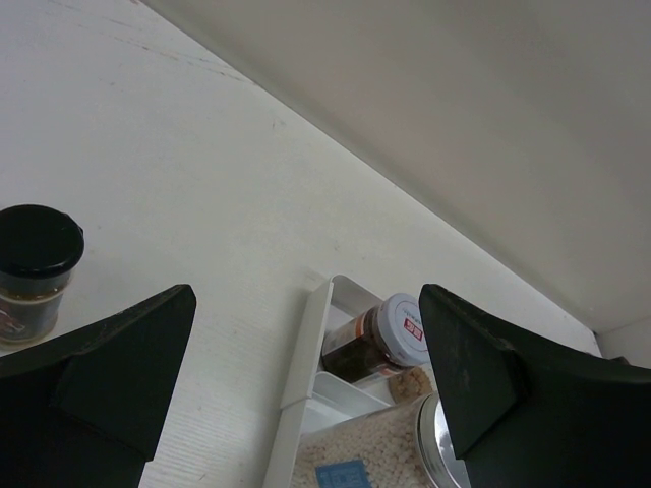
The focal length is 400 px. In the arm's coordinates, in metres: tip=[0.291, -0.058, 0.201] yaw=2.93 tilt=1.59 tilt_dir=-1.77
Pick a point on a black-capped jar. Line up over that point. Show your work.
Black-capped jar: pixel (42, 241)
Spot straight below the gripper: (145, 422)
Error right in the picture ≈ -0.095 m
Error up in the picture ≈ 0.040 m
Picture right, in the arm's axes = (cos(yaw), sin(yaw)) = (cos(2.93), sin(2.93)) = (-0.978, 0.210)
Picture up, in the arm's axes = (-sin(yaw), cos(yaw)) = (-0.210, -0.978)
Move = error right × picture right + error up × picture up = -0.095 × (-0.978, 0.210) + 0.040 × (-0.210, -0.978) = (0.085, -0.059) m
New position = tip + move = (0.291, -0.058) + (0.085, -0.059) = (0.376, -0.117) m
Distance to move = √(0.085² + (-0.059)²) = 0.103 m
Lined up before moving (within 0.02 m)? 0.103 ≥ 0.02, so no
